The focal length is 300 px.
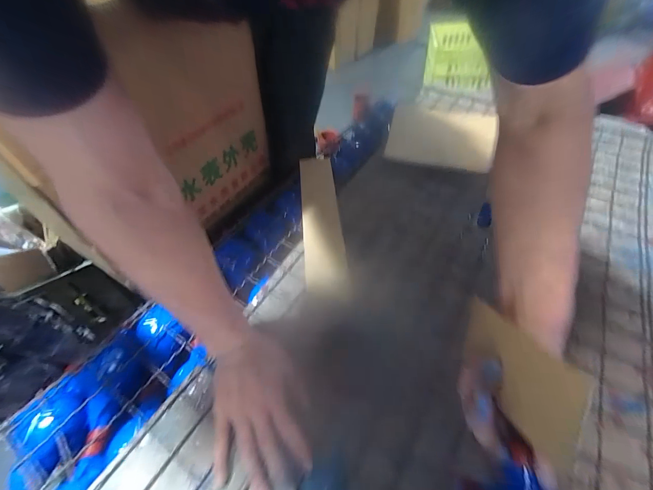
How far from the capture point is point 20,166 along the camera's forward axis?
0.324m

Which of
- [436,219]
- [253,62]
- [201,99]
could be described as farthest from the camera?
[436,219]

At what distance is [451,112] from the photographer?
84.0cm

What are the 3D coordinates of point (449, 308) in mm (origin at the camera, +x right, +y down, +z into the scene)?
(192, 99, 461)

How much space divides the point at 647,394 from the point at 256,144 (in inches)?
28.79

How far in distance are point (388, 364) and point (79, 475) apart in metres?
0.389

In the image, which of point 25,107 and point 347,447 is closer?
point 25,107

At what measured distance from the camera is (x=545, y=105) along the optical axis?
26.6 centimetres

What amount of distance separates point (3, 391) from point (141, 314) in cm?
28.0

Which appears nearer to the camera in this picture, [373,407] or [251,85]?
[373,407]

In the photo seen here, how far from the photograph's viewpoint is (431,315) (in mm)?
453

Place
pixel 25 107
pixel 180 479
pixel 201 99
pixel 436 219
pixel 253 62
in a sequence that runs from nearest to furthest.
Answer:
pixel 25 107 < pixel 180 479 < pixel 201 99 < pixel 253 62 < pixel 436 219

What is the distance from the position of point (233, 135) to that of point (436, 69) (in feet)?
3.334

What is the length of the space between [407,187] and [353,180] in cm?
12.0

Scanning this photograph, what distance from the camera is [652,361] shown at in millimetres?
393

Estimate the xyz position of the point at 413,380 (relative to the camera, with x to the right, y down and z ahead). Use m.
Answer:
(0.113, 0.176, 0.385)

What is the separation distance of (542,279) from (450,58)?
124.4 cm

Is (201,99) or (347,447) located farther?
(201,99)

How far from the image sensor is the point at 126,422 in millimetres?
381

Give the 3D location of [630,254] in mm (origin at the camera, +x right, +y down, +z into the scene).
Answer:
(541, 17, 525)

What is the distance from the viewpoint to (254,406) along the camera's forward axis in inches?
13.70

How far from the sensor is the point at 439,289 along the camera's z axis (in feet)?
1.595

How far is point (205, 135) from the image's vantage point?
507 mm
